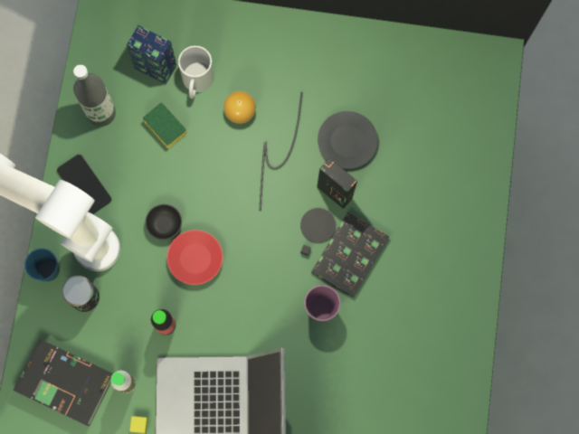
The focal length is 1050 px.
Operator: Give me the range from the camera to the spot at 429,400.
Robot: about 2.58m
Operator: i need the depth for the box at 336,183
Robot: about 2.52m
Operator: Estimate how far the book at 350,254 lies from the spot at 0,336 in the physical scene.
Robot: about 1.22m
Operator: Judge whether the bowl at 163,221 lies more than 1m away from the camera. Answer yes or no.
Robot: yes
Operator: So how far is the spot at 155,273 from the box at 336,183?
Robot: about 0.52m
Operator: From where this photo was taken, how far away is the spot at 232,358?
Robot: about 2.58m
